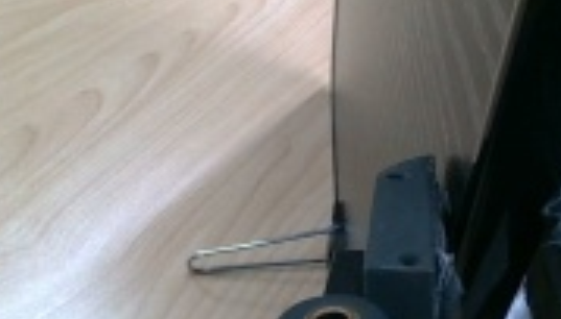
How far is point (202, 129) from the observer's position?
15.22 inches

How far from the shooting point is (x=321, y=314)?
7.5cm

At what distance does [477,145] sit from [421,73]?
73mm

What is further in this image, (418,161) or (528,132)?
(418,161)

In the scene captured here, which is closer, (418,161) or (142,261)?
(418,161)

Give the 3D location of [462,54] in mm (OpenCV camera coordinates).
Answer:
(27, -16, 100)

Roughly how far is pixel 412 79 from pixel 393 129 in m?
0.029

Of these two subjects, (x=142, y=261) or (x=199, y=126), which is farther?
(x=199, y=126)

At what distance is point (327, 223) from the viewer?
366 millimetres

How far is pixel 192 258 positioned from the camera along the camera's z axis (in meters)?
0.328

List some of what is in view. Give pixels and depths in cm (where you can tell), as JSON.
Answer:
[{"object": "board", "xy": [537, 114], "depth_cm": 8.1}, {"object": "small wire clip", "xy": [261, 254]}]

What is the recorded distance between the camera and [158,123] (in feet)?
1.249

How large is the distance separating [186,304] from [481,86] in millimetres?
243

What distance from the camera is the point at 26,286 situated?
0.296 metres

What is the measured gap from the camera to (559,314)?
0.268ft

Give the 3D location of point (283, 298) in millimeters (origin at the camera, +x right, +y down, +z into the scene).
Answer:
(2, 67, 327)

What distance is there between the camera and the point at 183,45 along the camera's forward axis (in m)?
0.429

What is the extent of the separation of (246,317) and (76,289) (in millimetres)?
71
